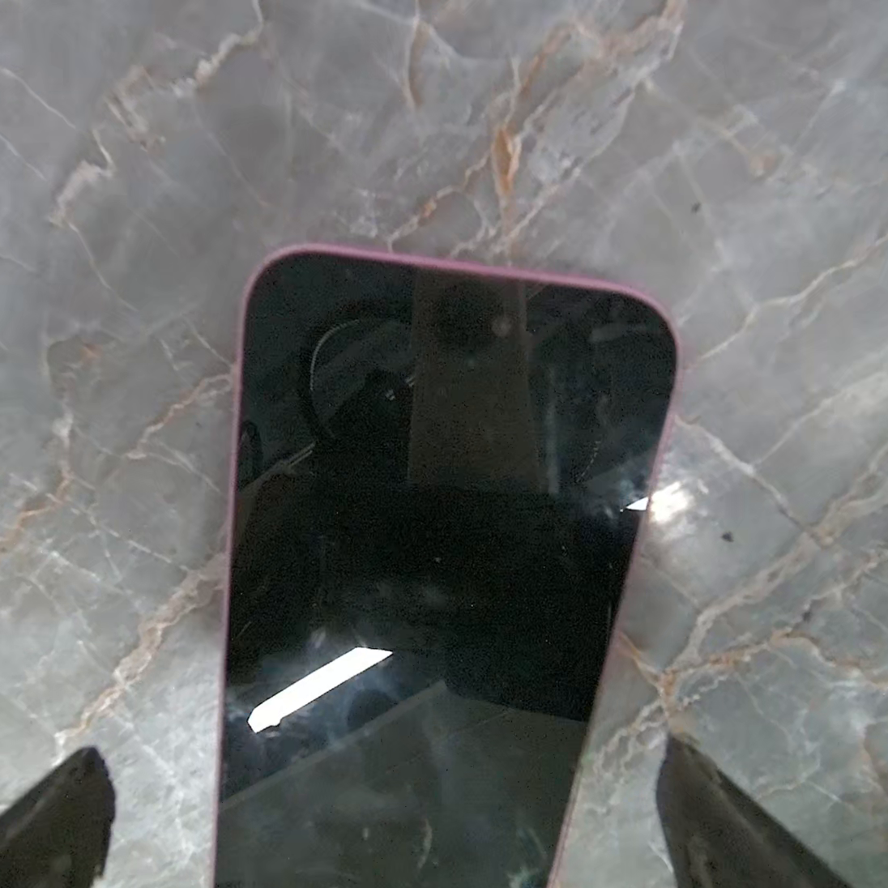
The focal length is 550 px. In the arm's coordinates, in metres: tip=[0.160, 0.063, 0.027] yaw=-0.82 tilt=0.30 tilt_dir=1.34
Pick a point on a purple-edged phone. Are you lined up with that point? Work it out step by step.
Purple-edged phone: at (454, 396)
Spot straight below the gripper: (389, 710)
Offset right in the image: about 0.011 m
Offset up in the image: about 0.059 m
Image right, in the arm's axes = (cos(yaw), sin(yaw)) = (cos(-0.82), sin(-0.82)) = (0.682, -0.731)
Image up, in the arm's axes = (-sin(yaw), cos(yaw)) = (0.731, 0.682)
Move = offset right * image right + offset up * image up = 0.011 * (0.682, -0.731) + 0.059 * (0.731, 0.682) = (0.051, 0.032) m
Target = tip + move = (0.160, 0.063) + (0.051, 0.032) = (0.211, 0.095) m
Distance to move = sqrt(0.051^2 + 0.032^2) = 0.060 m
Lined up (within 0.02 m)? 0.060 >= 0.02, so no
